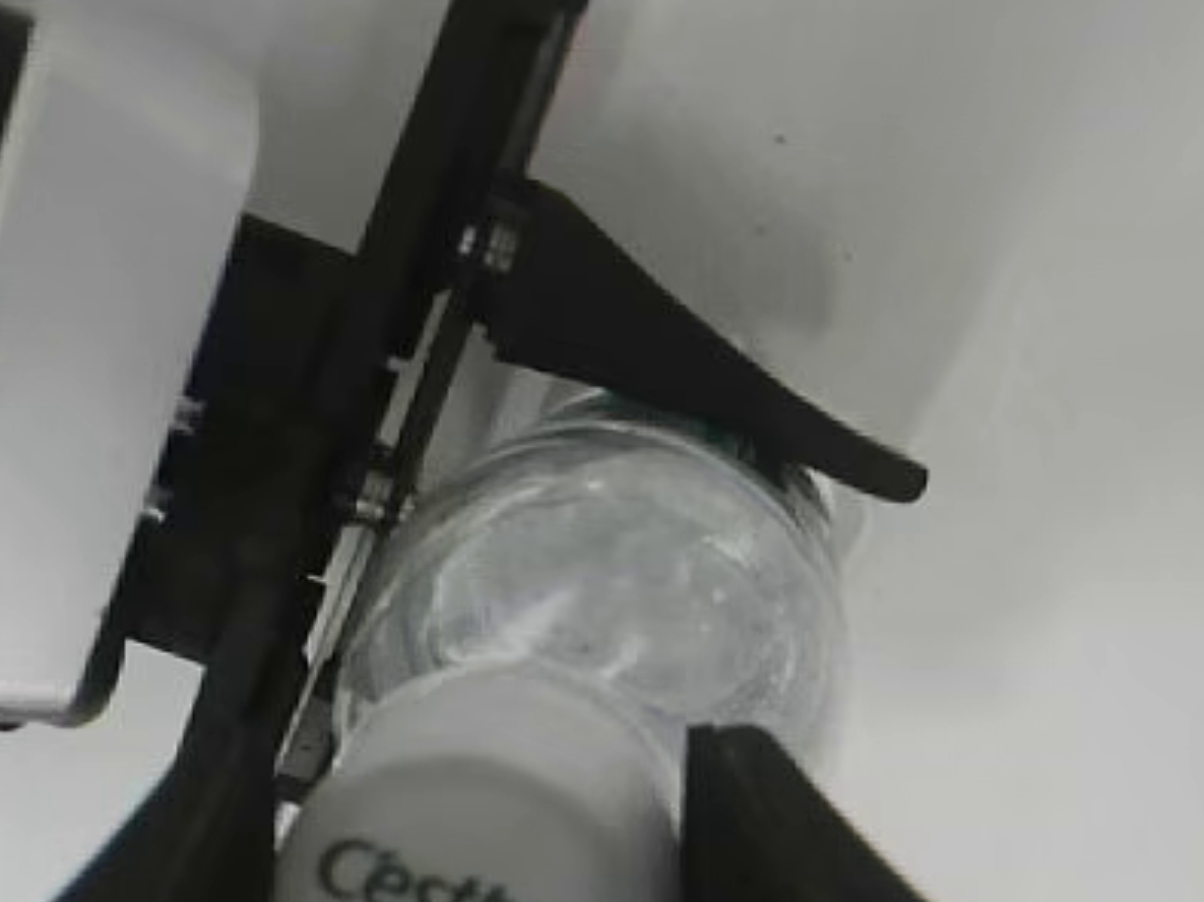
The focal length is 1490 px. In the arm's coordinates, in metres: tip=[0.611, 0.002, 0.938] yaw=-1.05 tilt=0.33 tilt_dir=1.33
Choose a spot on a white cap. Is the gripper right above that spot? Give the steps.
White cap: at (480, 873)
Where the gripper would land: (484, 839)
Offset right in the image: about 0.005 m
Offset up in the image: about 0.007 m (measured in the arm's xy plane; from this camera angle, the point appears below the landing spot)
Image right, in the arm's axes = (cos(yaw), sin(yaw)) = (cos(-1.05), sin(-1.05)) = (0.498, -0.867)
Image up, in the arm's axes = (-sin(yaw), cos(yaw)) = (0.867, 0.498)
Move = offset right * image right + offset up * image up = 0.005 * (0.498, -0.867) + 0.007 * (0.867, 0.498) = (0.009, -0.001) m
New position = tip + move = (0.611, 0.002) + (0.009, -0.001) = (0.620, 0.001) m
Length of the move = sqrt(0.009^2 + (-0.001)^2) = 0.009 m
Lined up (within 0.02 m)? 0.009 < 0.02, so yes
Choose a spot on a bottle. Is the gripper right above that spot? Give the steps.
Bottle: at (617, 583)
Where the gripper would land: (484, 839)
Offset right in the image: about 0.006 m
Offset up in the image: about 0.013 m
Image right, in the arm's axes = (cos(yaw), sin(yaw)) = (cos(-1.05), sin(-1.05)) = (0.498, -0.867)
Image up, in the arm's axes = (-sin(yaw), cos(yaw)) = (0.867, 0.498)
Move = offset right * image right + offset up * image up = 0.006 * (0.498, -0.867) + 0.013 * (0.867, 0.498) = (0.014, 0.001) m
New position = tip + move = (0.611, 0.002) + (0.014, 0.001) = (0.625, 0.003) m
Length of the move = sqrt(0.014^2 + 0.001^2) = 0.014 m
Lined up (within 0.02 m)? 0.014 < 0.02, so yes
